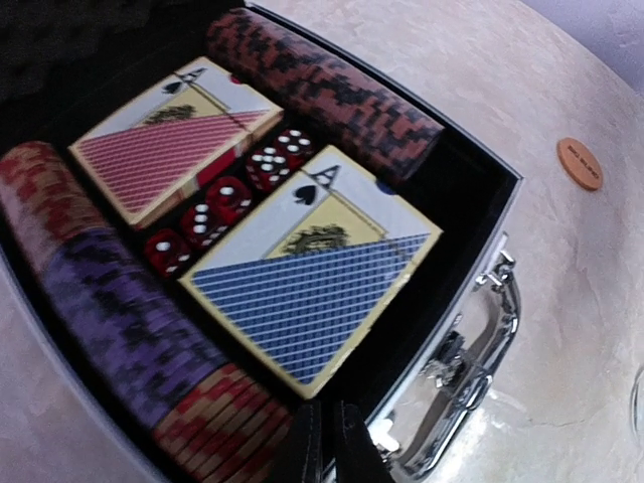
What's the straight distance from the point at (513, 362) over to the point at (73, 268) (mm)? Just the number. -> 196
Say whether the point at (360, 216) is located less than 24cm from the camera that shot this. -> yes
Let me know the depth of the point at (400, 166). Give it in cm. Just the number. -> 15.2
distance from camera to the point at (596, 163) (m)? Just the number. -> 0.227
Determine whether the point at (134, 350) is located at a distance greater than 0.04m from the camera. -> yes
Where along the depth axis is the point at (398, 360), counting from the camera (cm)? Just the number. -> 11.7
